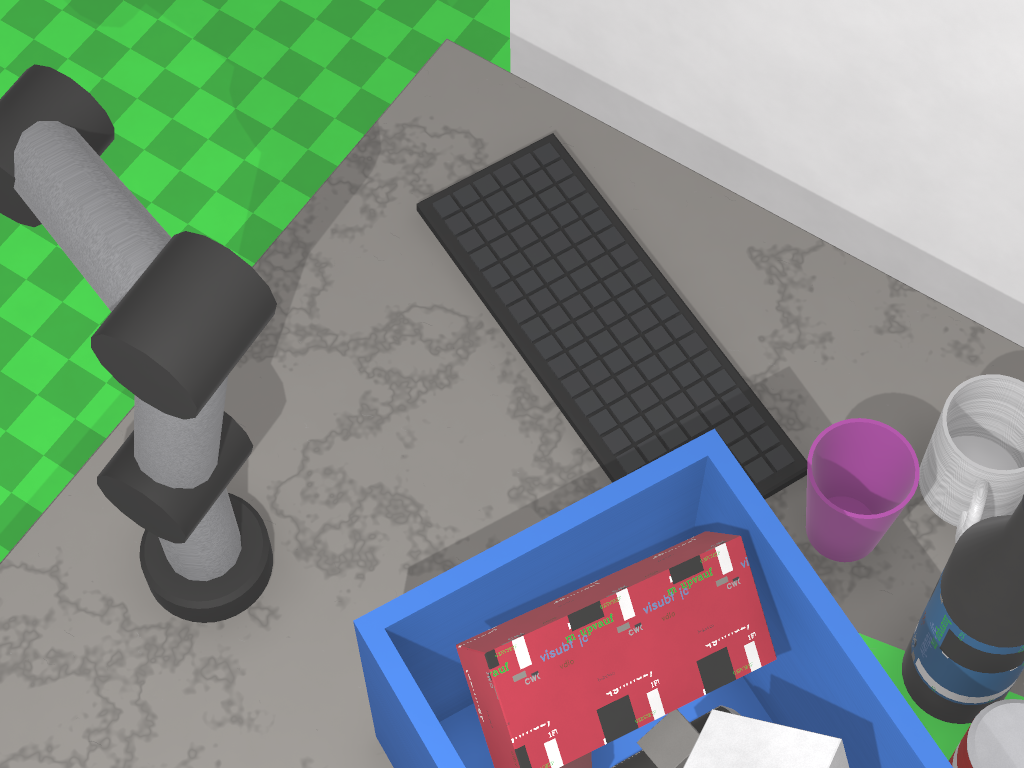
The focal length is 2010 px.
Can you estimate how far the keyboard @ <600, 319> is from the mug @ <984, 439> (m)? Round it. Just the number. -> 0.3
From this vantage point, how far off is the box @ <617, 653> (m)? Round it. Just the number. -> 1.2
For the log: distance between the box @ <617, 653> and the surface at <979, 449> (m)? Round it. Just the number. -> 0.4
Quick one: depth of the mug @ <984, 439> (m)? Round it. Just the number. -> 1.5
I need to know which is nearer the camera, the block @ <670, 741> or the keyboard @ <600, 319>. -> block
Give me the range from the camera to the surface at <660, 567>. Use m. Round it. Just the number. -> 1.2
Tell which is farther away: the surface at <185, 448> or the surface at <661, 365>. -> surface at <661, 365>
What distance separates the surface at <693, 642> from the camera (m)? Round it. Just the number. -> 1.2
